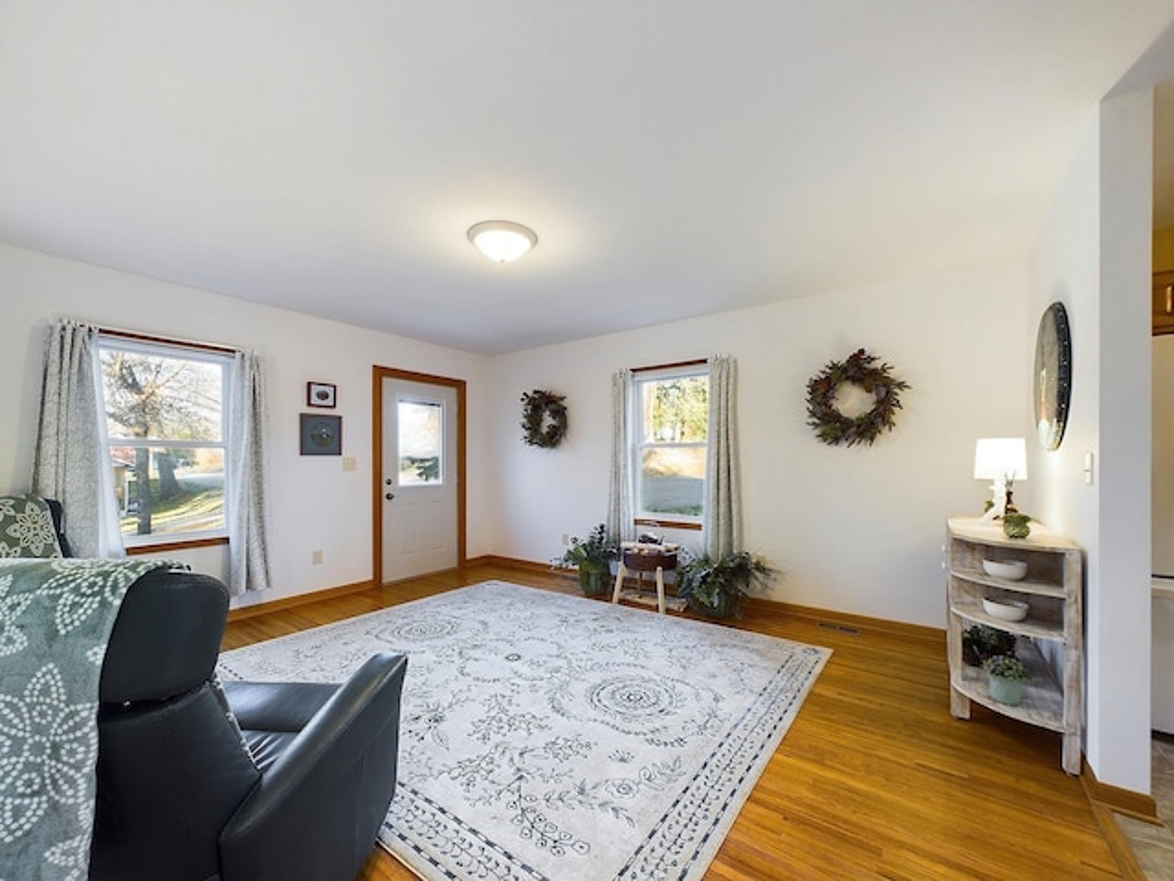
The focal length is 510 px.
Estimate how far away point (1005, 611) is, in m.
2.166
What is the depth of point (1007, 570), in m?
2.174
